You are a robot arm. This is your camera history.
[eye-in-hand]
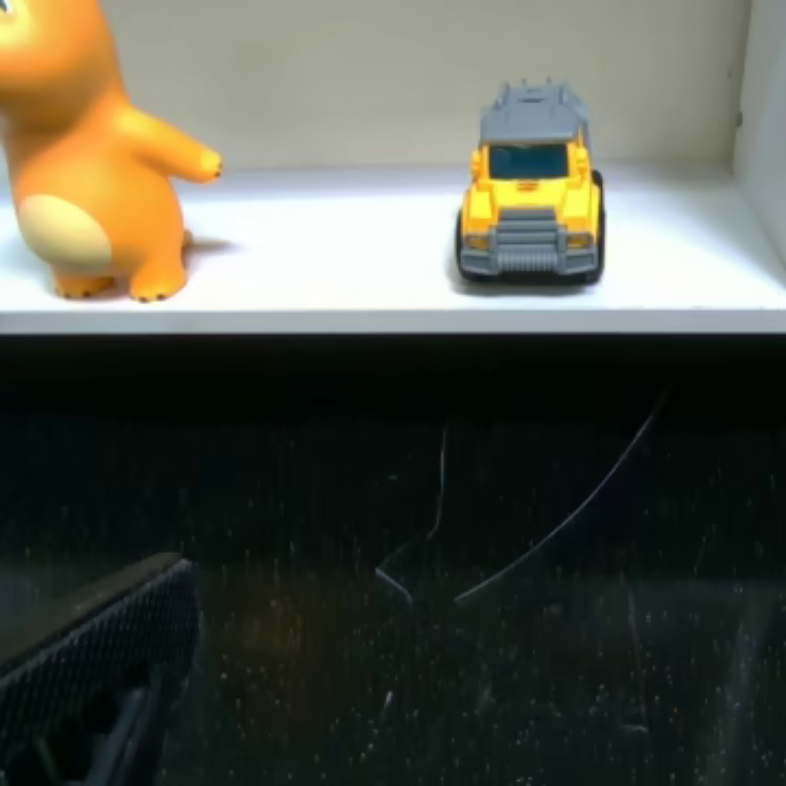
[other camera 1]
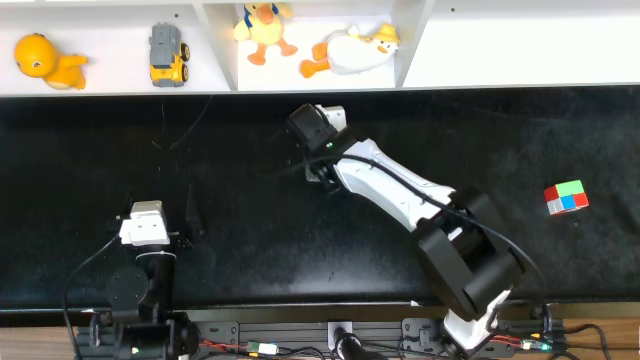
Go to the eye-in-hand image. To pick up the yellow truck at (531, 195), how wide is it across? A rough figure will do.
Approx. 0.05 metres
